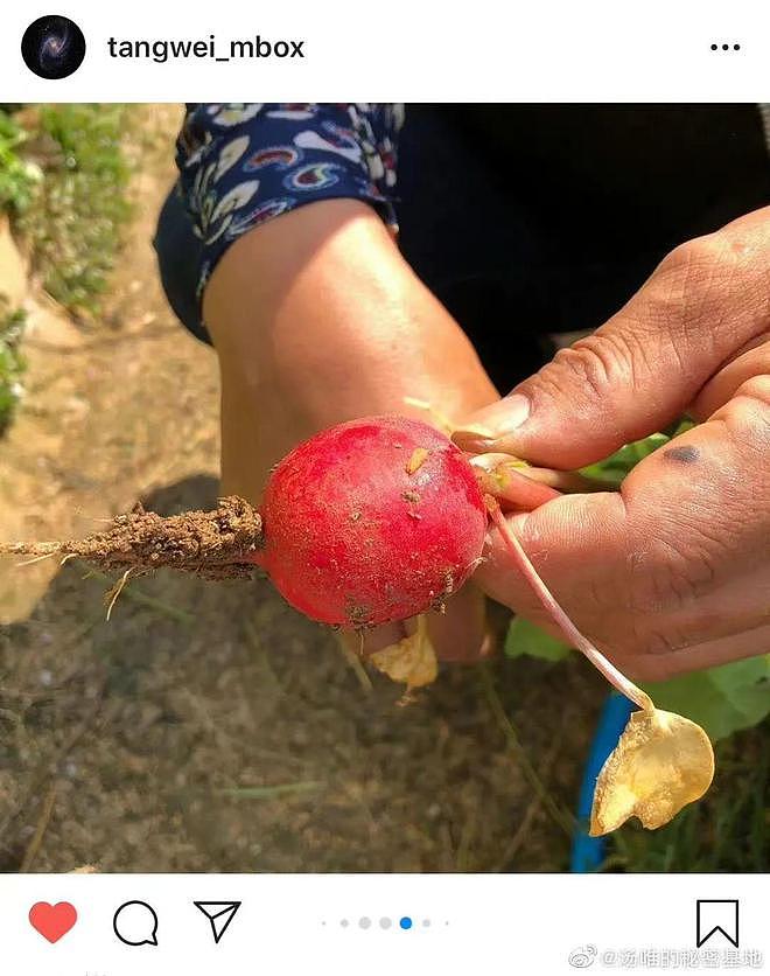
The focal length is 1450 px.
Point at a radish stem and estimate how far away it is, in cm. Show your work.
Location: (561, 614)
Edge pixels: (487, 497), (645, 710)
Size in pixels = √((645 − 487)² + (710 − 497)²) = 265 px
Real size ≈ 5.0 cm
Depth = focal length × real size ÷ size in pixels = 1450 × 5.0 ÷ 265 = 27.4 cm
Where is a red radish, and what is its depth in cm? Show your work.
Location: (371, 522)
Edge pixels: (259, 562), (476, 482)
Size in pixels = √((476 − 259)² + (562 − 482)²) = 231 px
Real size ≈ 4.2 cm
Depth = focal length × real size ÷ size in pixels = 1450 × 4.2 ÷ 231 = 26.4 cm
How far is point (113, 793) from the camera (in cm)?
38.5
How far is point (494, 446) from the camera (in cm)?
28.2
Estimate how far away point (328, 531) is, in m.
0.261
